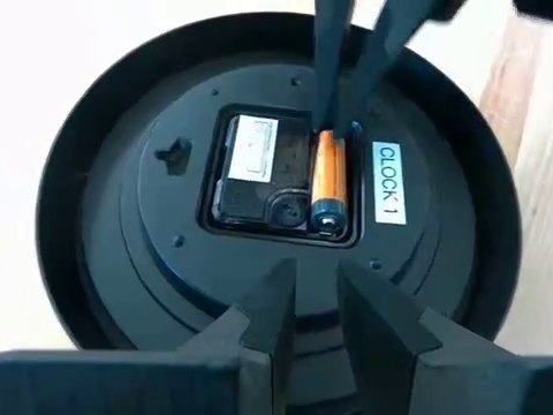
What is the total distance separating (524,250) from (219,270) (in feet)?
0.519

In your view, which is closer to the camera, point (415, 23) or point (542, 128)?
point (415, 23)

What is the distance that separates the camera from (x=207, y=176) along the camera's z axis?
16.2 cm

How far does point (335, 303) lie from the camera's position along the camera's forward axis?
0.451 feet

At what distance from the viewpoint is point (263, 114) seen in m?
0.173

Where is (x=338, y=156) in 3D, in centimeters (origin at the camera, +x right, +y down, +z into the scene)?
(2.7, -2.2, 16.3)

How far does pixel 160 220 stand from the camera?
15.2 centimetres

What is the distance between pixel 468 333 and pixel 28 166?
22.1 centimetres

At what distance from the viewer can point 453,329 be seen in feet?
0.212

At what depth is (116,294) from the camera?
0.151m

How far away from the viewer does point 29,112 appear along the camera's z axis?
0.217 m

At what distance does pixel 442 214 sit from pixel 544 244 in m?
0.068

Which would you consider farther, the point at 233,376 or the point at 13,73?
the point at 13,73

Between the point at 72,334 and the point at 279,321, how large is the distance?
106 millimetres

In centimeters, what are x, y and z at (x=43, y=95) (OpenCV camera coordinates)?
(-13.9, -6.7, 22.3)

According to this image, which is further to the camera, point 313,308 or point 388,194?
point 388,194

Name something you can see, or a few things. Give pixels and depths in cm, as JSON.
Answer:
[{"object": "white label", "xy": [389, 198], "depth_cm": 16.0}, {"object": "orange battery", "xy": [328, 182], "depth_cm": 15.6}]

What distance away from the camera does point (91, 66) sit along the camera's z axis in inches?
9.21
